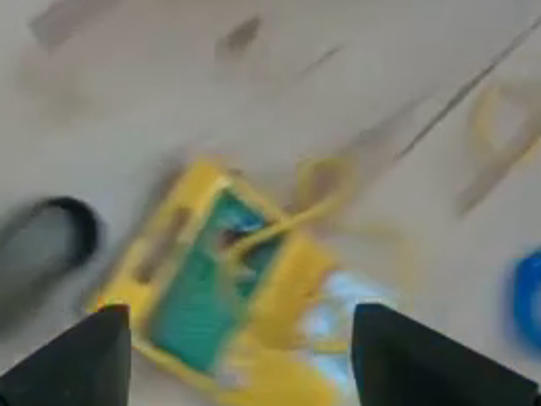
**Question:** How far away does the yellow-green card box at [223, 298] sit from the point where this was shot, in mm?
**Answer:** 242

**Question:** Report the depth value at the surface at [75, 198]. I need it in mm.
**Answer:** 225

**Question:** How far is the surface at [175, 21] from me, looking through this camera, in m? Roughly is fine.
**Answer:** 0.25

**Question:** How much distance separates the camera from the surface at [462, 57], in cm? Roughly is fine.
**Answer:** 32

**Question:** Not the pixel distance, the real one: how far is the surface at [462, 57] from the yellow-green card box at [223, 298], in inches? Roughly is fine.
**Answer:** 6

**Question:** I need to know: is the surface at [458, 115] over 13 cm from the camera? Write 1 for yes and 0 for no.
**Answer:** 1

